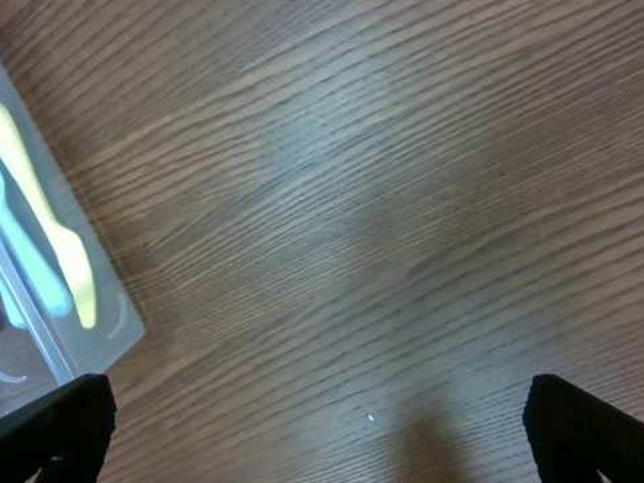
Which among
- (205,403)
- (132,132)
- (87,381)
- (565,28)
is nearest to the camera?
(87,381)

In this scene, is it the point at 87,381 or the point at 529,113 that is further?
the point at 529,113

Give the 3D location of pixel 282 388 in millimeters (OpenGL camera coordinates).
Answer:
(-29, -109, -321)

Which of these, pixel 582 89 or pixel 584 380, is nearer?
pixel 582 89

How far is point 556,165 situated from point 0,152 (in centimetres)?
37.7

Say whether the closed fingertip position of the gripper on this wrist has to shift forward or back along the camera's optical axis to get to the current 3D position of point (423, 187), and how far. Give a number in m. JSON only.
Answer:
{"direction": "forward", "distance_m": 0.186}

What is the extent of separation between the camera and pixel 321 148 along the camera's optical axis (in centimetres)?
28.6

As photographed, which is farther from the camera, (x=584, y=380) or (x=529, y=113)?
(x=584, y=380)

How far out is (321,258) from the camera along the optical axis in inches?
11.78

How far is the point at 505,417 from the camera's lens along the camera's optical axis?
0.985 ft

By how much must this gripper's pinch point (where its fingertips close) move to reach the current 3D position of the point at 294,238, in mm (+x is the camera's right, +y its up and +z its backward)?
(-17, 37, -204)

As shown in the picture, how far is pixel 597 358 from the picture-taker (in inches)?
11.19

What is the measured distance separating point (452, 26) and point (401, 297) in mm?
172

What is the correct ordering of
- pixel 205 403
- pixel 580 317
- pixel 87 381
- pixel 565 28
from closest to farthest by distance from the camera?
pixel 87 381, pixel 565 28, pixel 580 317, pixel 205 403

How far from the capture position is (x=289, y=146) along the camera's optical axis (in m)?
0.29

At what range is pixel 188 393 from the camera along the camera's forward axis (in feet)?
1.09

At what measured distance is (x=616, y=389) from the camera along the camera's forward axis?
0.938 ft

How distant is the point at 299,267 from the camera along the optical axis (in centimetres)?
30.3

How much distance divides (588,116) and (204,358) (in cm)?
30.3

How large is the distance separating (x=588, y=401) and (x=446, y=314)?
22.1 centimetres

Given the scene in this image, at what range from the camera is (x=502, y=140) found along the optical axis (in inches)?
10.59

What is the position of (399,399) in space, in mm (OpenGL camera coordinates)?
(54, -112, -309)

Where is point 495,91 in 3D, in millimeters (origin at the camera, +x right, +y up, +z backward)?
(105, 91, -265)

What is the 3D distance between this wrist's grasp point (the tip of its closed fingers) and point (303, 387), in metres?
0.23

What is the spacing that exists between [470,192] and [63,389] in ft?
0.82

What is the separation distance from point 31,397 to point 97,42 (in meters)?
0.29

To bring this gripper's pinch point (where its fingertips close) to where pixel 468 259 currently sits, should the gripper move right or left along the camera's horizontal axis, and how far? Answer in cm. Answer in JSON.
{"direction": "right", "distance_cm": 9.8}
